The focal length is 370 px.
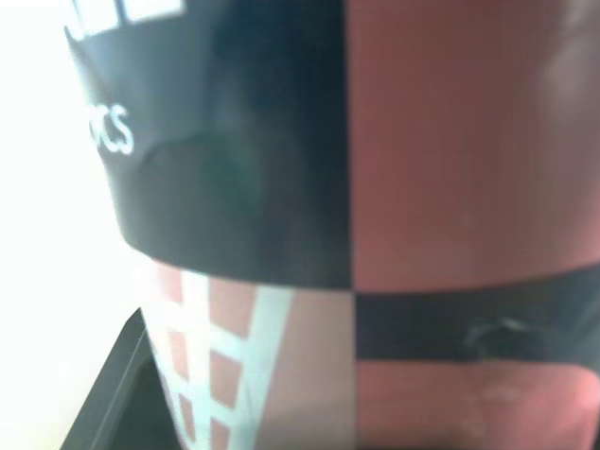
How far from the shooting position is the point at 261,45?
4.9 cm

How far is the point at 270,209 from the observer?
6.2 centimetres

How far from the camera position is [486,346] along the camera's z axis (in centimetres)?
6.4

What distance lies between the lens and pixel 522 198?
52 mm

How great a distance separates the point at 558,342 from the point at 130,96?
8.3 centimetres

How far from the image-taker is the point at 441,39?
0.156 ft

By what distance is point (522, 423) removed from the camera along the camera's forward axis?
0.07 meters

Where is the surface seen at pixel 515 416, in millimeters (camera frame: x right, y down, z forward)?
(43, 38, 73)

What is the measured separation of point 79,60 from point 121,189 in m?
0.02

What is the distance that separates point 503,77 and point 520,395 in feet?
0.19

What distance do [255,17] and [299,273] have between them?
0.126 feet

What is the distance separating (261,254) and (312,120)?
0.96 inches

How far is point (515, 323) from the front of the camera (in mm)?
61

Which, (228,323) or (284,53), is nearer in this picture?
(284,53)

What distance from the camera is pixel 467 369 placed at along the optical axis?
0.07 metres

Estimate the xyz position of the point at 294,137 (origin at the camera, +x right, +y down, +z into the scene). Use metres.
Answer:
(-0.001, -0.013, 0.056)

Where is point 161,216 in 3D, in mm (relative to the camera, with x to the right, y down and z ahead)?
(-24, -2, 66)

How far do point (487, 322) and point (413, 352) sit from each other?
0.044 ft

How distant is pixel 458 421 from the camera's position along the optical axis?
0.07 metres

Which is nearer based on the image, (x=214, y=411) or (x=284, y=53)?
(x=284, y=53)
